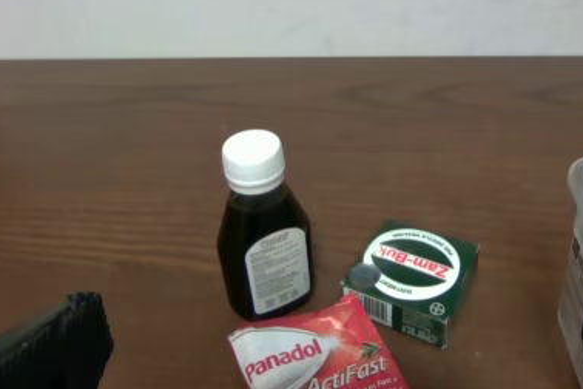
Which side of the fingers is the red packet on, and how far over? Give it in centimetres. left by 0.7 cm
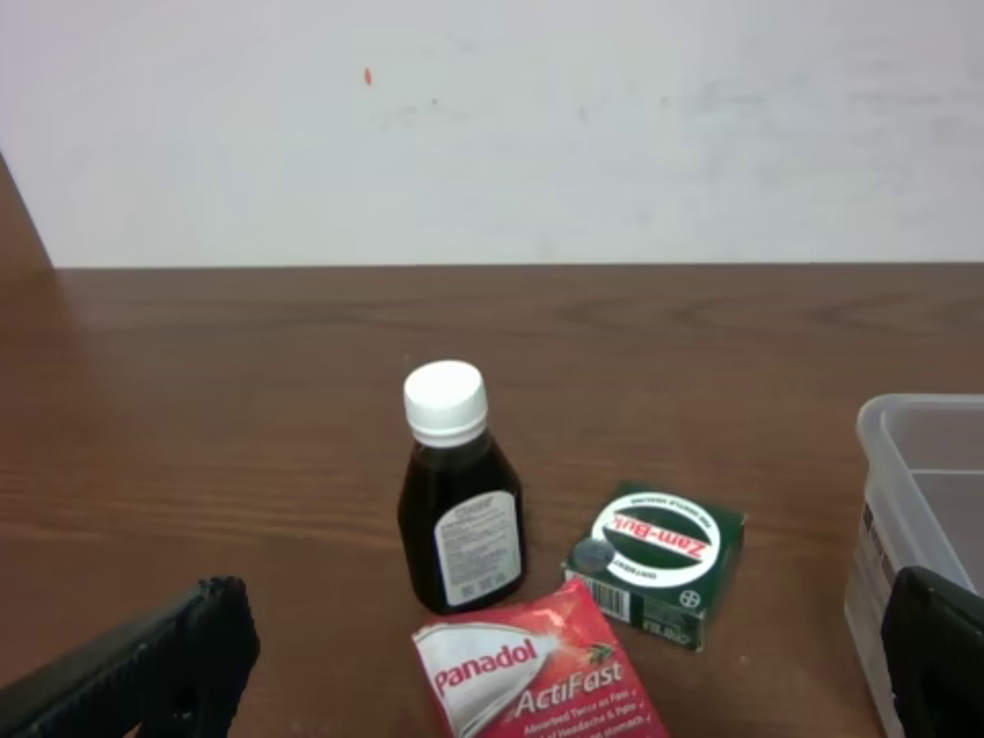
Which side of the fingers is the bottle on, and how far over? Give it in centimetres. left by 3.5 cm
